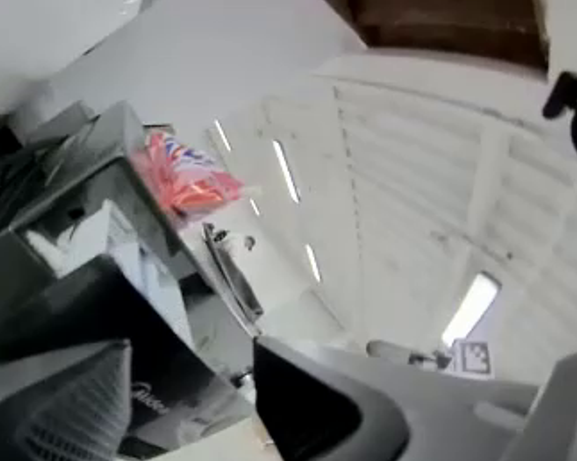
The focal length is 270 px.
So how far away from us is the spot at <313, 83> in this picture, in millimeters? roughly 2693 mm
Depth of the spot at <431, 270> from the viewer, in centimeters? roughly 290.9 cm
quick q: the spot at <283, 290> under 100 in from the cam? nope
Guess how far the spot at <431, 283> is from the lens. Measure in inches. roughly 118.7 in
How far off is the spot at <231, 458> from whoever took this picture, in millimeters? roughly 2746 mm
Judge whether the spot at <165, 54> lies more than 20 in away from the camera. yep
